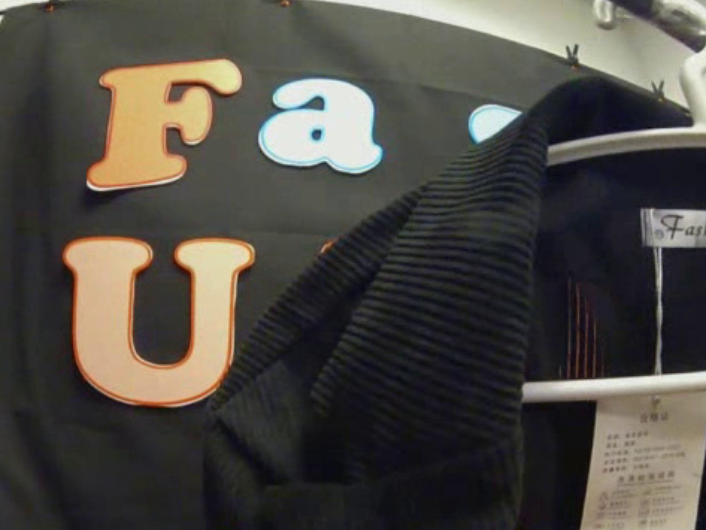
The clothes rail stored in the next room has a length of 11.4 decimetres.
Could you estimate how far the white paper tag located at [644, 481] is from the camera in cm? 13.8
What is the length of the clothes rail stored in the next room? The clothes rail stored in the next room is 11.4 decimetres long.
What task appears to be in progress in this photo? Handling clothing on a hanger
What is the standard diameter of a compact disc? A standard compact disc has a diameter of 12 centimetres.
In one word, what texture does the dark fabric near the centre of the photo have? Ribbed
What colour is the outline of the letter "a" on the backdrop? The outline of the letter "a" is blue.
